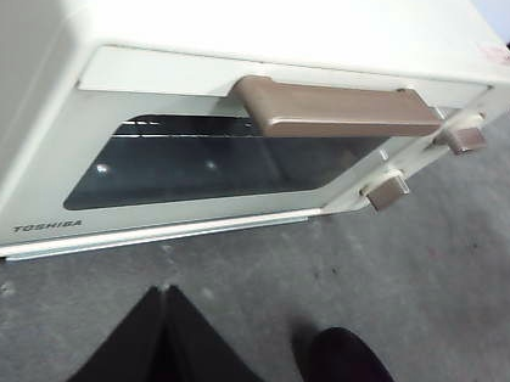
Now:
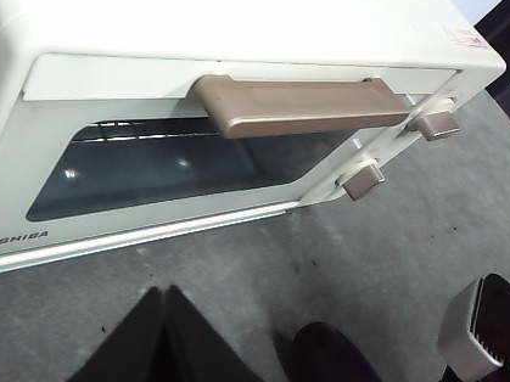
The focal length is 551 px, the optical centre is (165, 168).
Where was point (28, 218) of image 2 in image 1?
[65, 206]
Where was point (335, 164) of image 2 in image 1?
[360, 174]
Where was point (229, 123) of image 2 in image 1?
[269, 122]
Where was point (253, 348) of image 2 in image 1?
[272, 349]
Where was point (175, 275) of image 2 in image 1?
[198, 273]
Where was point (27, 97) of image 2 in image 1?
[82, 87]
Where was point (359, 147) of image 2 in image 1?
[385, 159]
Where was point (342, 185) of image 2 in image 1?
[366, 195]
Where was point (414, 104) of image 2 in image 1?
[444, 117]
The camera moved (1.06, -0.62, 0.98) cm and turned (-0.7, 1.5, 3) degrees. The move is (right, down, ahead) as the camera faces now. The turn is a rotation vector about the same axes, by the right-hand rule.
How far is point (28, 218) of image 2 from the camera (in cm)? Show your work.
Match in image 1: (65, 206)
Lens distortion: small
Corrected for the turn = (65, 206) rotated by (0.7, -1.5, -3) degrees = (52, 205)
Shift in x = 52 - 28 = 24 px
Pixels from centre = 52 - 165 = -113 px
Depth = (focal length * move right - pixels from centre * move ahead) / shift = (551 * 1.06 - (-113) * 0.98) / 24 = (584.06 - (-110.74)) / 24 = 694.8 / 24 = 28.9 cm
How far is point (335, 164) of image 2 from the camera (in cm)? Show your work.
Match in image 1: (360, 174)
Lens distortion: small
Corrected for the turn = (360, 174) rotated by (0.7, -1.5, -3) degrees = (344, 157)
Shift in x = 344 - 335 = 9 px, too small to triangulate
Estimated depth: about 42.1 cm
